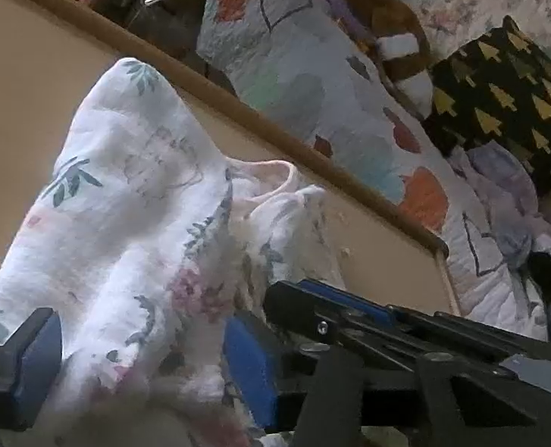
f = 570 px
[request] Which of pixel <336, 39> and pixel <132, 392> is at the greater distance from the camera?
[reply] Pixel <336, 39>.
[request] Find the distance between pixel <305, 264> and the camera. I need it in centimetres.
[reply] About 28.0 cm.
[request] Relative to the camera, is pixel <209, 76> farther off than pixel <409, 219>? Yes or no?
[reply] Yes.
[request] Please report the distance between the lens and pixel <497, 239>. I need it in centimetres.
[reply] About 89.5 cm.
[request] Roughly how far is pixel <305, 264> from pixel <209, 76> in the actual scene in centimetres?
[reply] About 100.0 cm.
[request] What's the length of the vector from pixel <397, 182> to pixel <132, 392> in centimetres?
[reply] About 72.9 cm.
